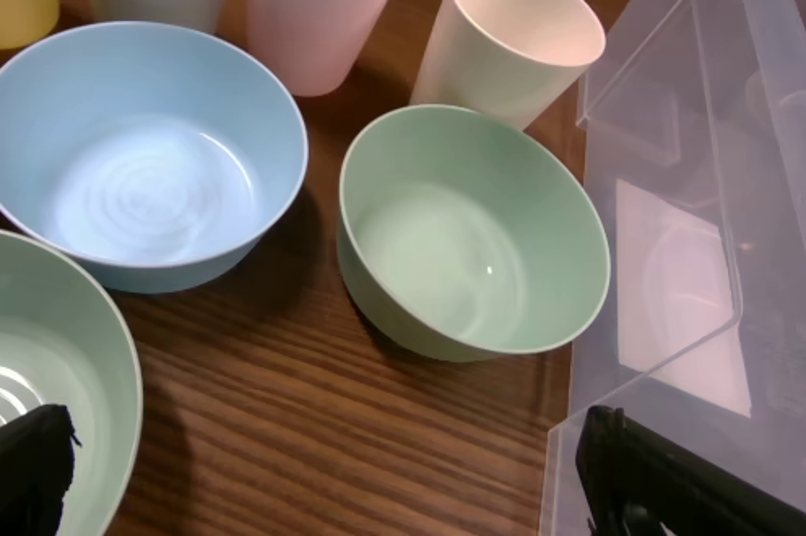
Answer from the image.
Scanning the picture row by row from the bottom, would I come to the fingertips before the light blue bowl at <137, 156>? Yes.
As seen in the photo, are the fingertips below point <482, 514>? No.
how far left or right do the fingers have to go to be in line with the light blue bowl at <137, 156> I'd say 8.9 cm left.
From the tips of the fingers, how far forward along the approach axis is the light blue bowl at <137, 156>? I'd say 16.5 cm.
